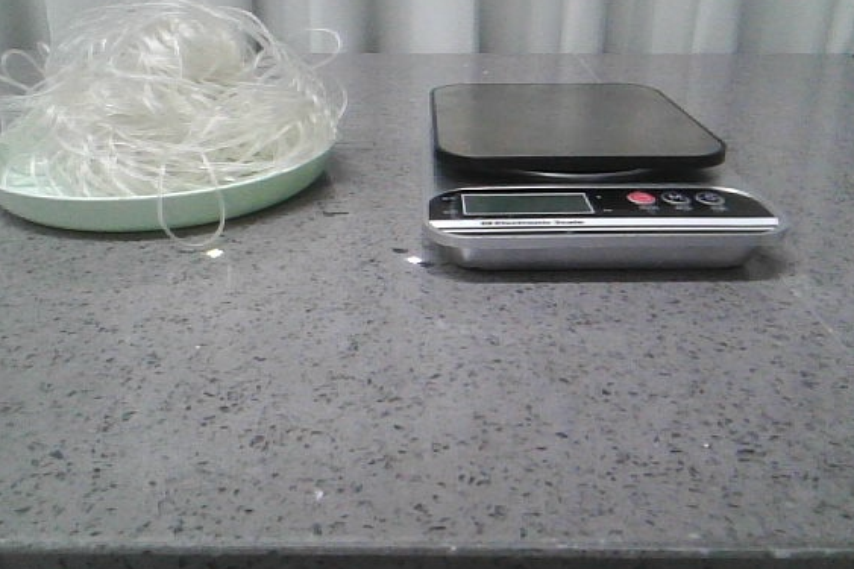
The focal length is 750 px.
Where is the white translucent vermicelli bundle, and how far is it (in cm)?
(155, 94), 34.3 cm
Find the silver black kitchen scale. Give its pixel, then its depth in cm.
(566, 176), 34.3 cm
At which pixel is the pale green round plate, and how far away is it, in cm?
(122, 185), 34.4 cm
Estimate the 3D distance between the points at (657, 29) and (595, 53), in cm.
7.7
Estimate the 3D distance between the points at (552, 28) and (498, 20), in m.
0.06
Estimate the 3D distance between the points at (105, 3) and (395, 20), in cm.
29.8
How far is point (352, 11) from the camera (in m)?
0.77
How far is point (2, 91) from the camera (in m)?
0.81
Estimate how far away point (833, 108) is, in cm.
77.8
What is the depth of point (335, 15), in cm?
75.1
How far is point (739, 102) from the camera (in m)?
0.84
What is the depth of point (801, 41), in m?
0.81
